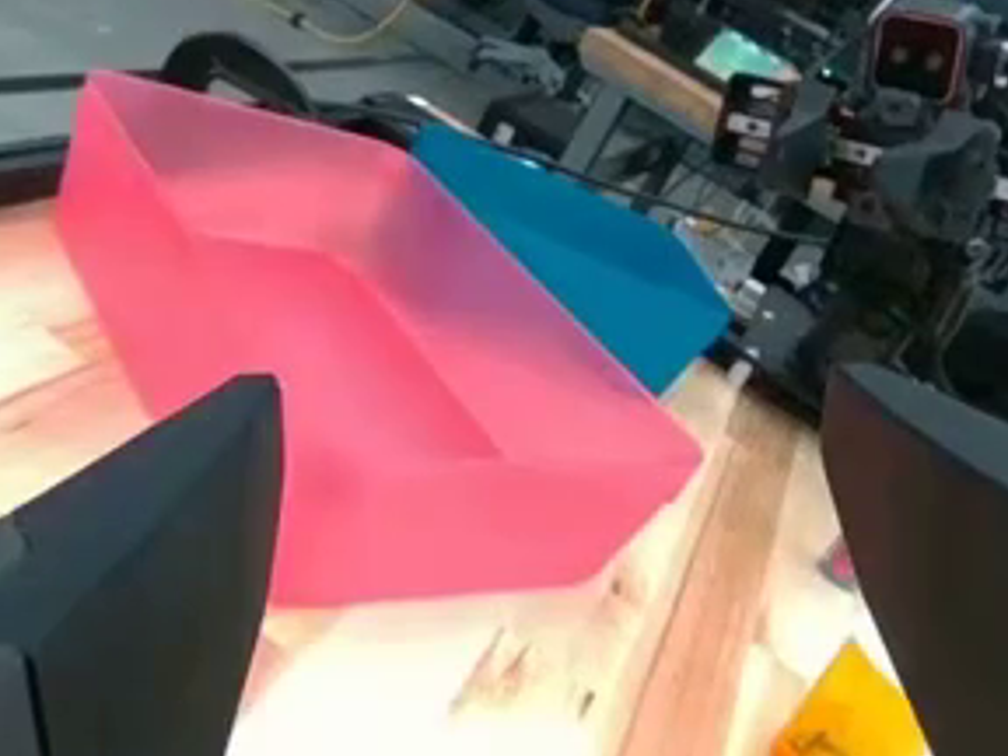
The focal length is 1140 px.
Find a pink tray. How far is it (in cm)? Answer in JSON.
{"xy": [281, 257], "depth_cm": 58.2}
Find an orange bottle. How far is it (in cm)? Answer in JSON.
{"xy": [848, 747], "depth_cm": 39.6}
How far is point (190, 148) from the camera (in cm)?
53.3
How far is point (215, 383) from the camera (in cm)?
38.4
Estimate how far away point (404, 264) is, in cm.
58.7
